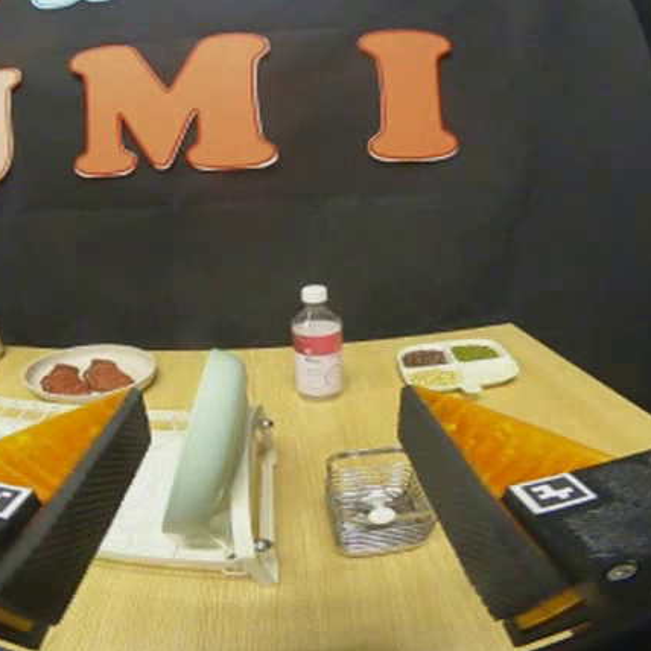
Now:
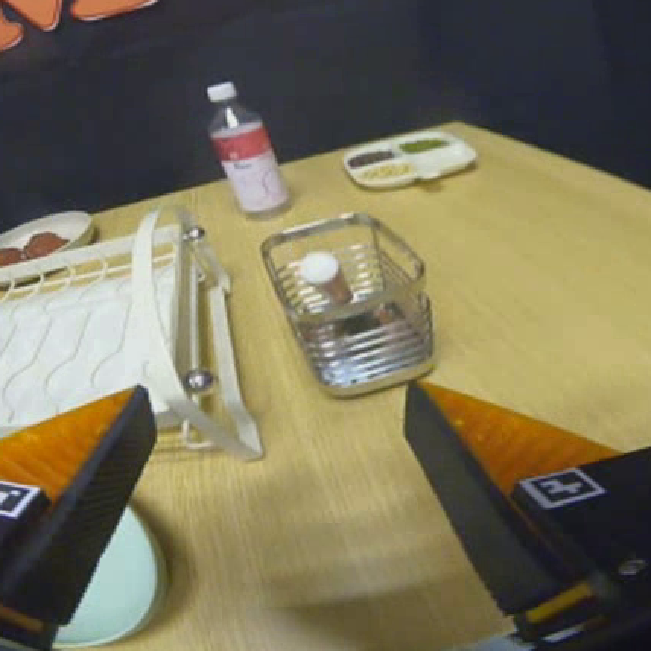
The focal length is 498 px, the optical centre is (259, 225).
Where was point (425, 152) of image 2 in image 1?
[473, 362]
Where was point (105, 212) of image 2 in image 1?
[166, 352]
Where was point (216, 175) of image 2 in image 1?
[280, 346]
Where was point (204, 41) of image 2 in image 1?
[303, 214]
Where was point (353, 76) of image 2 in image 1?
[428, 271]
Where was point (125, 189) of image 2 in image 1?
[190, 336]
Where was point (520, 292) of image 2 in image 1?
hidden
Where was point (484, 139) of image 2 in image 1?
[527, 349]
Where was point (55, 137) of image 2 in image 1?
[140, 269]
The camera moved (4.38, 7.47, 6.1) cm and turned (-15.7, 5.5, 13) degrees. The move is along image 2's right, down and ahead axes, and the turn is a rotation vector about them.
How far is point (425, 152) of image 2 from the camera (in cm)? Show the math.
In image 1: (473, 362)
Lens distortion: too large to triangulate
Depth ≈ 58.2 cm
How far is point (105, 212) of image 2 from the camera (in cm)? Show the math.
In image 1: (166, 352)
Lens distortion: too large to triangulate
Depth ≈ 75.4 cm
